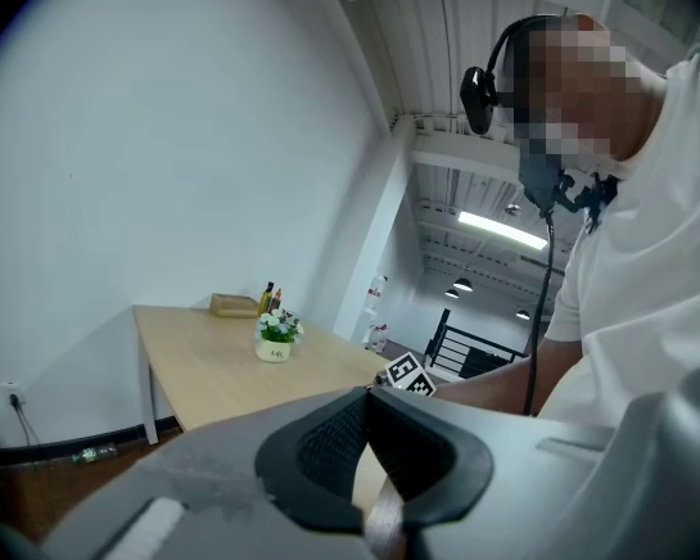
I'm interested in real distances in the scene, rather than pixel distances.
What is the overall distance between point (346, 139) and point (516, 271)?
4314 millimetres

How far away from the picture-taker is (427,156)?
1775mm

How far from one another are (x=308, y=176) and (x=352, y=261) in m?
0.731

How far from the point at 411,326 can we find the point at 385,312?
0.748 metres

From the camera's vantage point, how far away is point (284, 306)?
1.372m

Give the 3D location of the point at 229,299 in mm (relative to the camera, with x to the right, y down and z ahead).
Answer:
(-598, 96, 882)

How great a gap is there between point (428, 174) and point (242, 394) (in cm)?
314.1

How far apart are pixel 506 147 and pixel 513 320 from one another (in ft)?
12.365

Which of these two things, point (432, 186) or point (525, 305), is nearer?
point (432, 186)

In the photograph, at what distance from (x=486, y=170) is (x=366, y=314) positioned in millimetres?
2031

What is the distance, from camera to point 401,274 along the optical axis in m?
3.977

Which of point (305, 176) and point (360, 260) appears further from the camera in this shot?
point (360, 260)

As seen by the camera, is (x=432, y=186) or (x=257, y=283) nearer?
(x=257, y=283)

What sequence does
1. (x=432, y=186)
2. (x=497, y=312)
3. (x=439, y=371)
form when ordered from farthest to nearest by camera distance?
(x=497, y=312), (x=439, y=371), (x=432, y=186)

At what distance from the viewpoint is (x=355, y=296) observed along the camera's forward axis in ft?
5.814

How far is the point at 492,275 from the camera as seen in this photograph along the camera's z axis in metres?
3.644

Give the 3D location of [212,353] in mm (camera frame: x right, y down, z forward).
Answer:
(-450, 237, 541)

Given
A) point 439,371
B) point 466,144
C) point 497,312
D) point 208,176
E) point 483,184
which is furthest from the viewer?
point 497,312

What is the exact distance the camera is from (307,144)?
105.1 centimetres

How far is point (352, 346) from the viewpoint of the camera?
3.814ft

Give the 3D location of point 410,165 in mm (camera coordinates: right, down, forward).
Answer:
(652, -1276, 1919)

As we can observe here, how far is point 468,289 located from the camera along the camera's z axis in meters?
3.700

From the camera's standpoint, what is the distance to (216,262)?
85.4 centimetres
